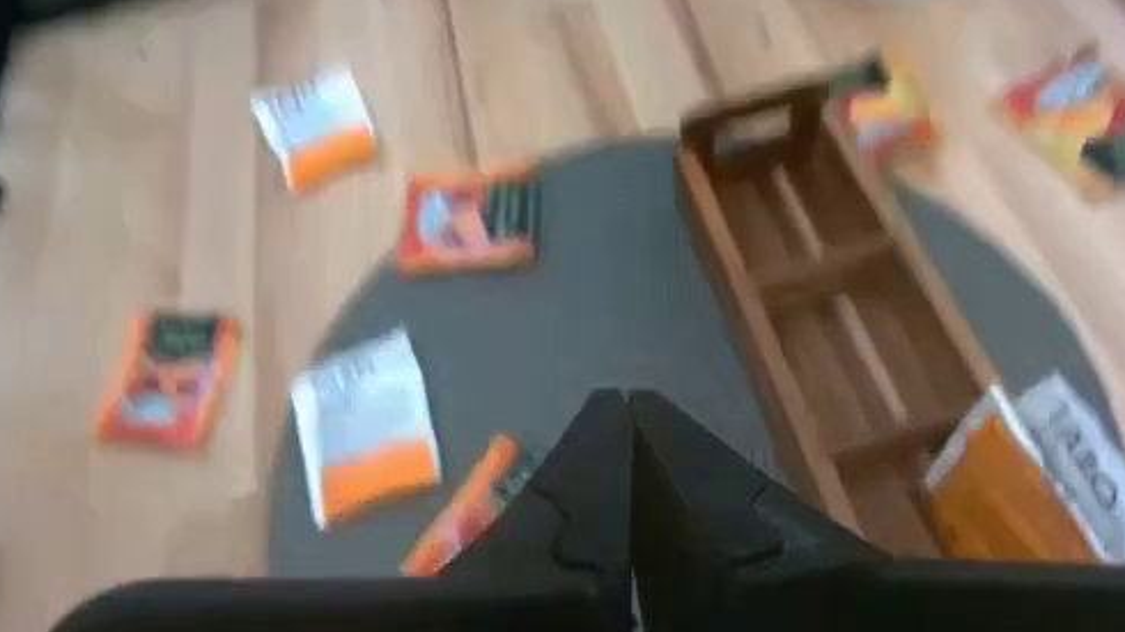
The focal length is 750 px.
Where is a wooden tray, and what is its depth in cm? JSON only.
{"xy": [855, 338], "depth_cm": 33.5}
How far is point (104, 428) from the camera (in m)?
0.384
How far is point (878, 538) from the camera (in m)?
0.294
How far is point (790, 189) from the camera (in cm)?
37.6
